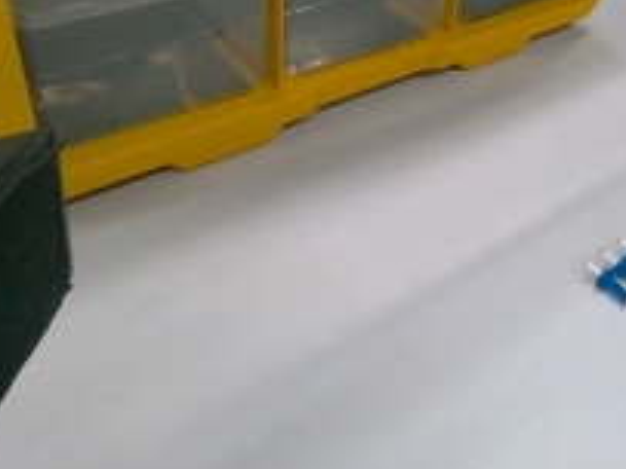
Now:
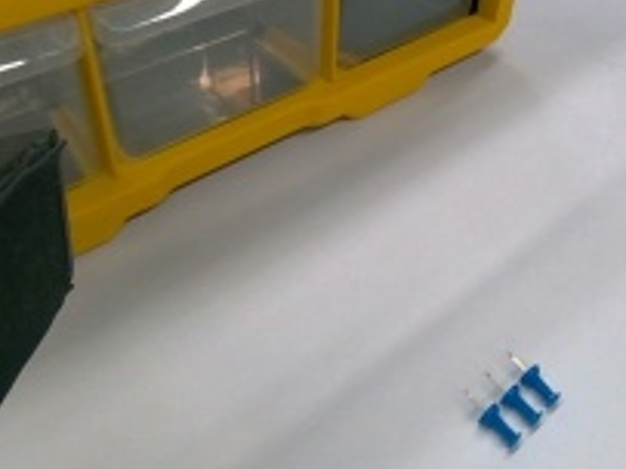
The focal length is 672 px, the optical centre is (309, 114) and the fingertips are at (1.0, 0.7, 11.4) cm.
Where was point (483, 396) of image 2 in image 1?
[598, 265]
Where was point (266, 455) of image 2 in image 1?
[419, 295]
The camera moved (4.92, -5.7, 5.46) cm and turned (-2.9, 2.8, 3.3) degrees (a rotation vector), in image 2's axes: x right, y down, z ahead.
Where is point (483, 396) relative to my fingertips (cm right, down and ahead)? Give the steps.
Match in image 1: (598, 265)
Lens distortion: small
With the camera's turn undone = (598, 265) rotated by (2.9, -2.8, -3.3) degrees = (564, 212)
Disparity in y = 212 - 396 = -184 px
Pixels from centre = 212 - 114 = 98 px
Depth = (focal length × move down - pixels from centre × move ahead) / disparity = (672 × (-5.7) - 98 × 5.46) / (-184) = (-3830.4 - 535.08) / (-184) = -4365.48 / (-184) = 23.7 cm
Right of the camera = (x - centre x) × depth / focal length = (483 - 309) × 23.7 / 672 = 6.1 cm
Down from the camera = (y - centre y) × depth / focal length = (396 - 114) × 23.7 / 672 = 9.9 cm
Offset = (right, down, depth) - fingertips = (6.1, 9.9, 23.7) - (1.0, 0.7, 11.4) = (5.1, 9.2, 12.3) cm
If I closed now, would that point be between the fingertips? no
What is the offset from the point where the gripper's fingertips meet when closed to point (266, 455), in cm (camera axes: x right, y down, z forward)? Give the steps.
Match in image 1: (419, 295)
Lens distortion: small
With the camera's turn undone = (419, 295) rotated by (2.9, -2.8, -3.3) degrees = (393, 252)
Disparity in y = 252 - 455 = -203 px
Pixels from centre = 252 - 114 = 138 px
Depth = (focal length × move down - pixels from centre × move ahead) / disparity = (672 × (-5.7) - 138 × 5.46) / (-203) = (-3830.4 - 753.48) / (-203) = -4583.88 / (-203) = 22.6 cm
Right of the camera = (x - centre x) × depth / focal length = (266 - 309) × 22.6 / 672 = -1.4 cm
Down from the camera = (y - centre y) × depth / focal length = (455 - 114) × 22.6 / 672 = 11.5 cm
Offset = (right, down, depth) - fingertips = (-1.4, 11.5, 22.6) - (1.0, 0.7, 11.4) = (-2.4, 10.8, 11.2) cm
If I closed now, would that point be between the fingertips? no
